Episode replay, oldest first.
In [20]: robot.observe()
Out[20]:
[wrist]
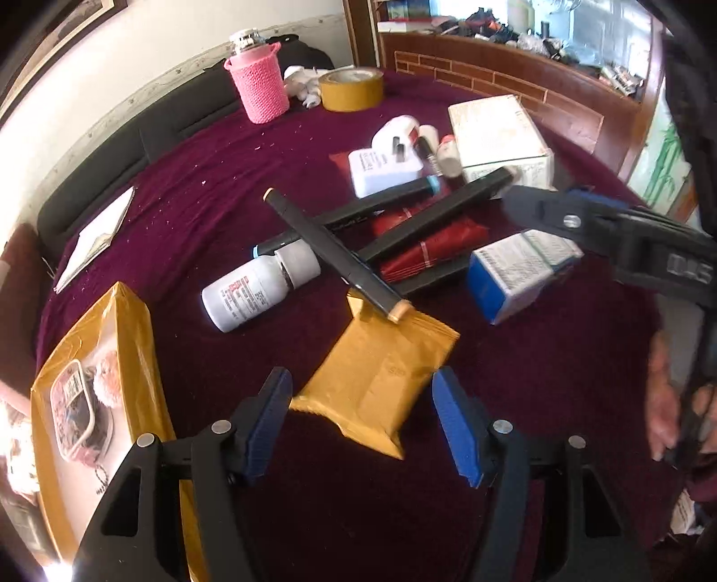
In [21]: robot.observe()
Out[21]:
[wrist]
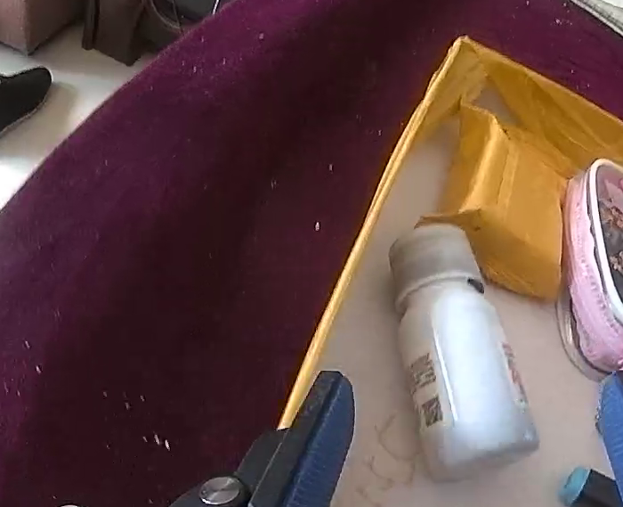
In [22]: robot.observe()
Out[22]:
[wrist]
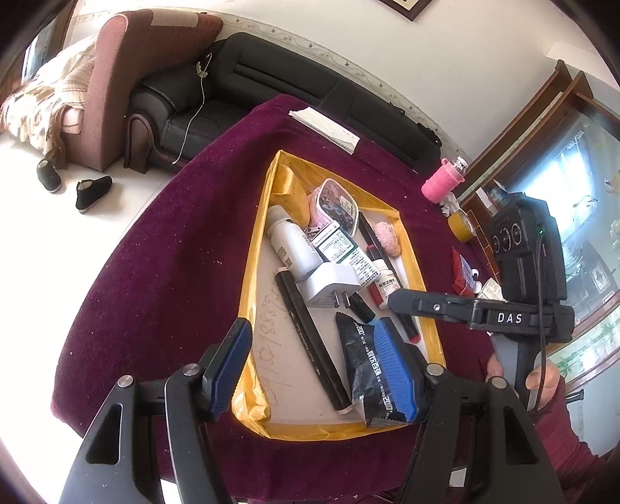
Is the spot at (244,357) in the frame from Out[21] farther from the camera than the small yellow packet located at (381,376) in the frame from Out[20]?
Yes.

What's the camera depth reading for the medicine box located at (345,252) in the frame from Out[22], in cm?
24.1 centimeters.

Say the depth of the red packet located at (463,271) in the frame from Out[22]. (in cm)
46.5 centimeters.

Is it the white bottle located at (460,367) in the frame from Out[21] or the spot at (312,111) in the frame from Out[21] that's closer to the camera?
The white bottle located at (460,367) in the frame from Out[21].

